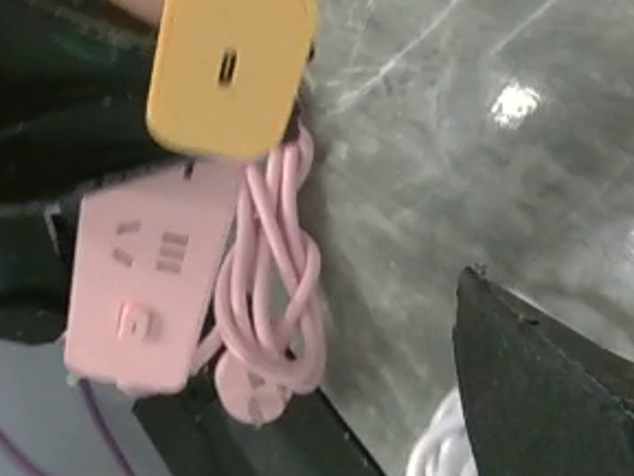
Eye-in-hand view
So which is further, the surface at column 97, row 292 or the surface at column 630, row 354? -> the surface at column 630, row 354
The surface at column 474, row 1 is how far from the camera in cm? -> approx. 37.5 centimetres
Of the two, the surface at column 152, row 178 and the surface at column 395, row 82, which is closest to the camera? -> the surface at column 152, row 178
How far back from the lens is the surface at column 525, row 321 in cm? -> approx. 12.2 centimetres
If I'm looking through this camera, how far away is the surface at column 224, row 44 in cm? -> approx. 15.5 centimetres
